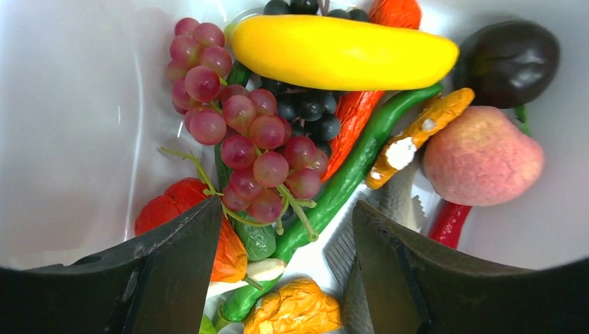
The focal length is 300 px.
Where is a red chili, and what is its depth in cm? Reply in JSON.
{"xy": [446, 229], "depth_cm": 25.1}
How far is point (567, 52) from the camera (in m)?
0.20
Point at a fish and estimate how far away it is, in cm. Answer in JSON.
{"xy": [399, 207], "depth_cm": 23.1}
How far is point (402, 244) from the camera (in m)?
0.09
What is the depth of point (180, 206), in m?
0.17
